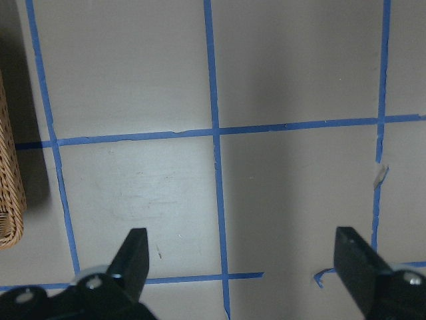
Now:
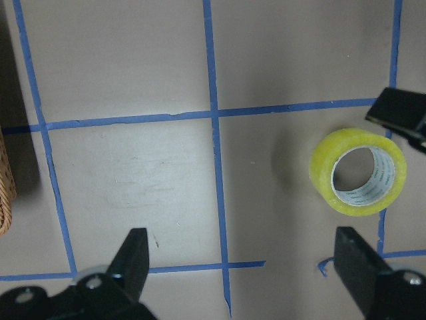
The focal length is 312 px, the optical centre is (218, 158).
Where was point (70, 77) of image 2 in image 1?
[81, 97]
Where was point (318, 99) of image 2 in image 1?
[313, 119]
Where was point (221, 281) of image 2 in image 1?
[221, 291]
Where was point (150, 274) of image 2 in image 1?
[152, 283]
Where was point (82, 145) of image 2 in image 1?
[91, 160]
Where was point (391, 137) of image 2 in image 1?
[380, 154]
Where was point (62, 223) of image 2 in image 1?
[70, 234]
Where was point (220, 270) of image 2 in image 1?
[220, 281]
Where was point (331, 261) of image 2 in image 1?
[327, 272]
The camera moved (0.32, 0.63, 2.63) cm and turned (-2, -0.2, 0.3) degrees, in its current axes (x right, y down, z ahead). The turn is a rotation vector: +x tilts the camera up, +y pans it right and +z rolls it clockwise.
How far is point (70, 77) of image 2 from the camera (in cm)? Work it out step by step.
In image 1: (81, 97)
Lens distortion: small
Corrected for the turn = (81, 97) rotated by (2, 0.2, -0.3) degrees = (81, 86)
Disparity in x = 81 − 70 = 11 px
Pixels from centre = 81 − 218 = -137 px
Depth = (focal length × move right − pixels from centre × move ahead) ÷ disparity = (312 × 0.32 − (-137) × 2.63) ÷ 11 = (99.84 − (-360.31)) ÷ 11 = 460.15 ÷ 11 = 41.8 cm
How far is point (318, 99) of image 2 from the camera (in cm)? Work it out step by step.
In image 1: (313, 119)
Lens distortion: small
Corrected for the turn = (313, 119) rotated by (2, 0.2, -0.3) degrees = (314, 107)
Disparity in y = 107 − 99 = 8 px, too small to triangulate
Depth ≈ 42.0 cm
